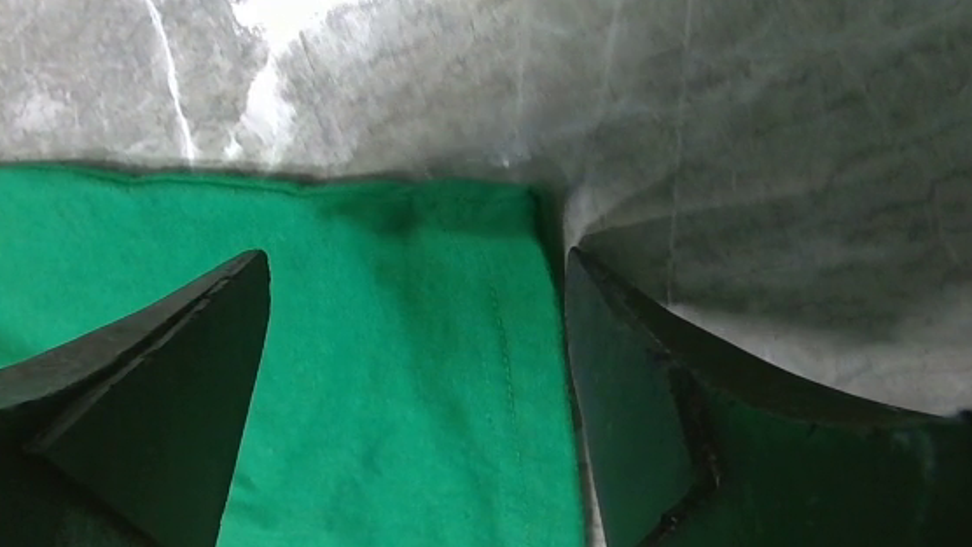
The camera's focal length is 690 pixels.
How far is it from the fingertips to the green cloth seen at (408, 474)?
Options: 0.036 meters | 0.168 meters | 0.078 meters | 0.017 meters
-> 0.078 meters
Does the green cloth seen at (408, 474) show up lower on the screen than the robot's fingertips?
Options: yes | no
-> yes
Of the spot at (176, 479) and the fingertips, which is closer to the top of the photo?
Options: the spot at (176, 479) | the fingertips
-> the fingertips
